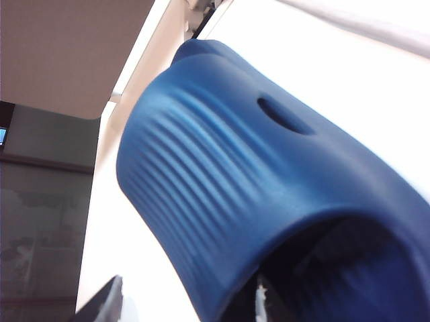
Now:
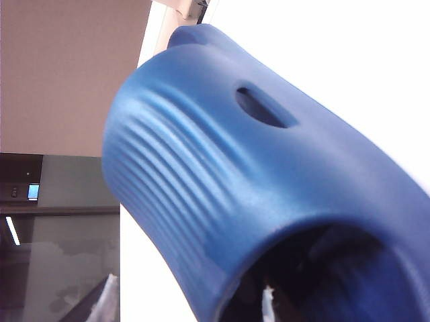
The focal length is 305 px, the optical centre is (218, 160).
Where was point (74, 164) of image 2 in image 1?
[47, 116]
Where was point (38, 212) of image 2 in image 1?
[3, 158]
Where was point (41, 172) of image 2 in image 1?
[11, 119]
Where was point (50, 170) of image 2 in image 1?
[21, 117]
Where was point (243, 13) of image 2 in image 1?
[245, 33]
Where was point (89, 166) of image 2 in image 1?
[62, 121]
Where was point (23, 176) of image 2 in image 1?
out of view
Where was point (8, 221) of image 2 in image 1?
out of view
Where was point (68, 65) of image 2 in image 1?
[69, 27]
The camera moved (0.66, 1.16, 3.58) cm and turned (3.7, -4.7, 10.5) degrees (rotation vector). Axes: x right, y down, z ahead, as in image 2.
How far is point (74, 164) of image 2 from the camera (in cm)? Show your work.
Match in image 1: (47, 116)
Lens distortion: small
Without the rotation = (47, 116) rotated by (-3.7, 4.7, -10.5) degrees = (76, 165)
Disparity in x = 76 − 74 = 2 px, too small to triangulate
Estimated depth ≈ 290.8 cm
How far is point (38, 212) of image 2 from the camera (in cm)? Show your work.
Match in image 1: (3, 158)
Lens distortion: small
Without the rotation = (3, 158) rotated by (-3.7, 4.7, -10.5) degrees = (42, 212)
Disparity in x = 42 − 38 = 4 px, too small to triangulate
Estimated depth ≈ 255.0 cm
